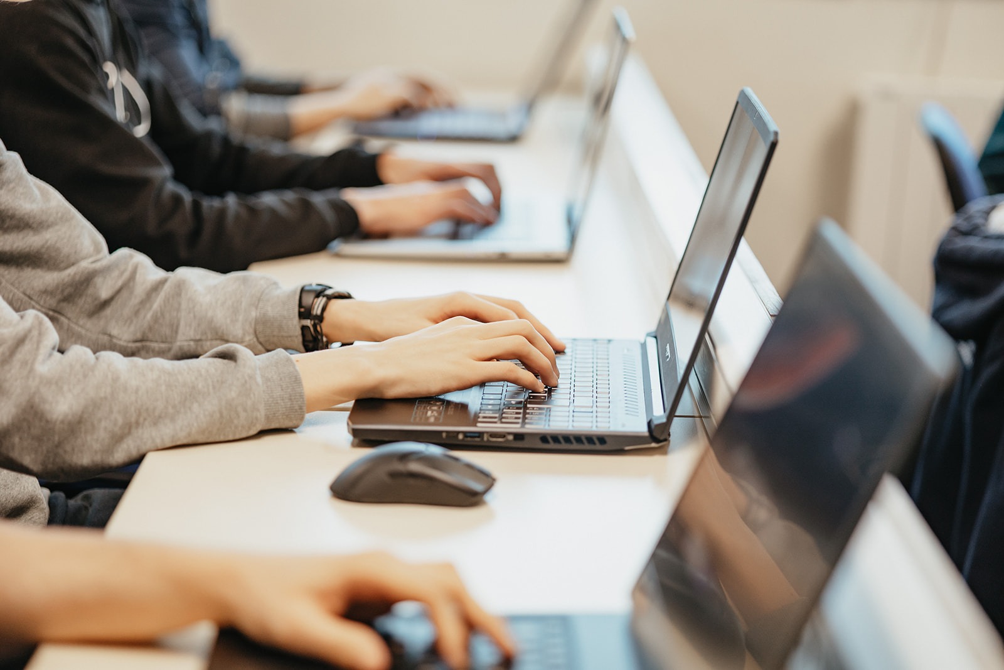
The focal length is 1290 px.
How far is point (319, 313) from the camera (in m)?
1.092
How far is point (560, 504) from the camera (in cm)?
90.9
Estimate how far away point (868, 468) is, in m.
0.689
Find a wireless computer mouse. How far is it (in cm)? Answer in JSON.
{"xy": [414, 476], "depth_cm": 89.0}
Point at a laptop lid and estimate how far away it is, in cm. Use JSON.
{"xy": [710, 251], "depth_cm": 95.4}
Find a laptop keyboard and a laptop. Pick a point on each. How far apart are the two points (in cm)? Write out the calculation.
Laptop keyboard: at (558, 400), depth: about 99.4 cm
Laptop: at (607, 368), depth: about 104.5 cm
Difference across the image: about 4.8 cm
Depth difference = 104.5 - 99.4 = 5.1 cm
Straight-line distance = sqrt(difference across the image^2 + depth difference^2) = sqrt(4.8^2 + 5.1^2) = 7.0 cm
